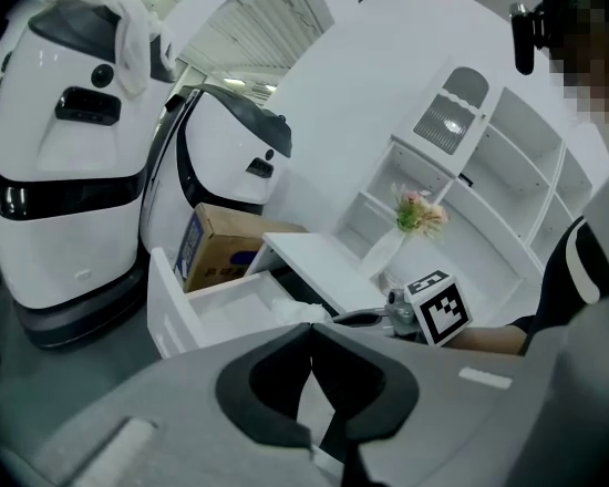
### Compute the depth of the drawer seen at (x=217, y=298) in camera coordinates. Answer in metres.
It's 0.349 metres away.

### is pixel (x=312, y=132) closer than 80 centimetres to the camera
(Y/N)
N

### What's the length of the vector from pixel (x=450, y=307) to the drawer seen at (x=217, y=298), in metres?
My estimate is 0.418 metres.

